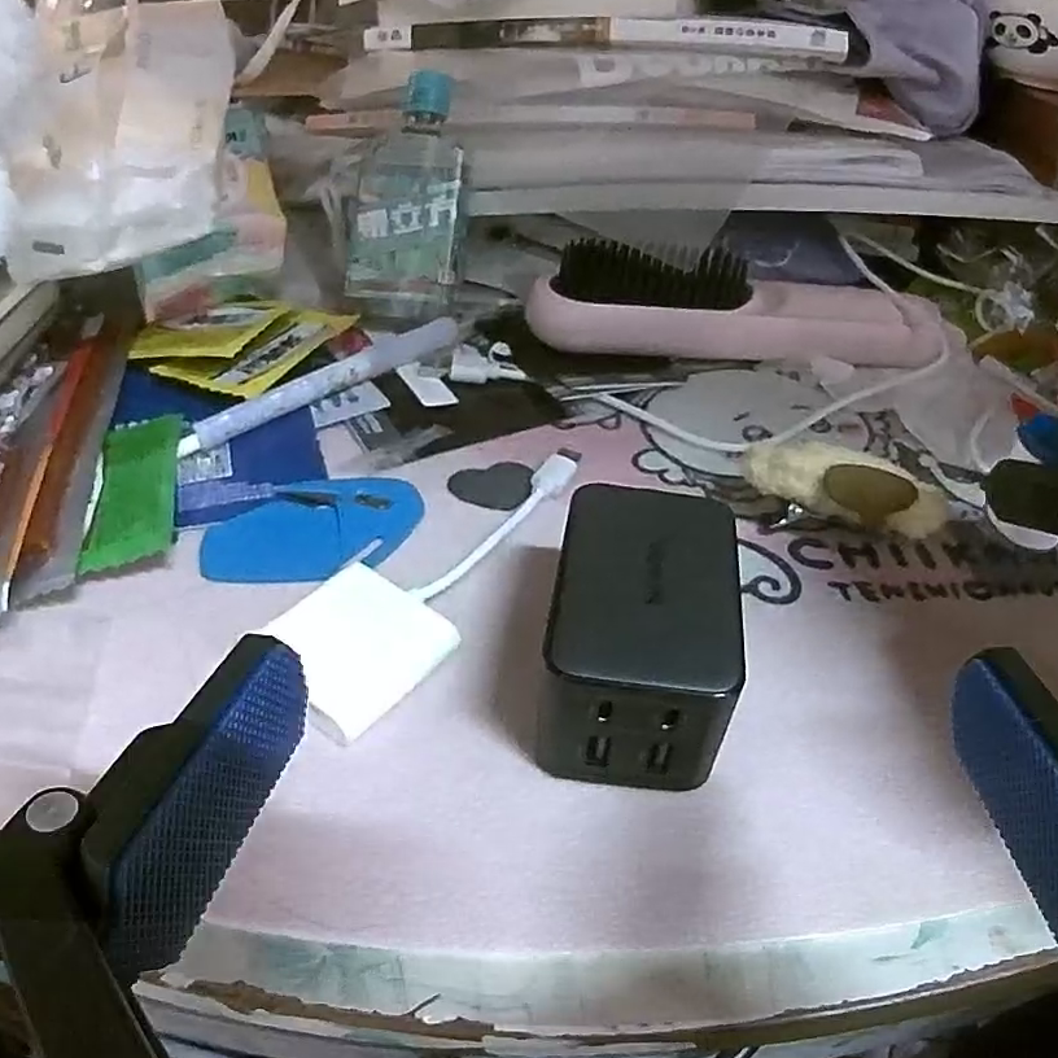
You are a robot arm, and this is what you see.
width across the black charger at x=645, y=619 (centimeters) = 4.1
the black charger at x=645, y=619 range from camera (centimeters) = 16.6
